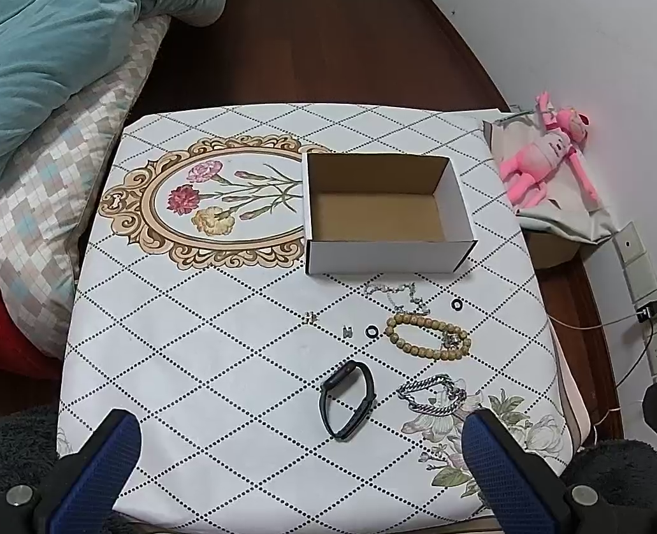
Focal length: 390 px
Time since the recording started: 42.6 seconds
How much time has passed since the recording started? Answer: 42.6 seconds have passed since the recording started.
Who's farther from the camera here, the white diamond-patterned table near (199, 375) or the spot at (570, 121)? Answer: The spot at (570, 121).
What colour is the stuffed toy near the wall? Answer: Pink
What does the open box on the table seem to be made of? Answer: Cardboard
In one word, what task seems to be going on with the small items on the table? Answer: Sorting
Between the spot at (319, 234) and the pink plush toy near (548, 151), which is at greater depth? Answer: The pink plush toy near (548, 151) is farther.
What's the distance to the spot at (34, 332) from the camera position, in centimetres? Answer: Somewhere near 42.7 centimeters.
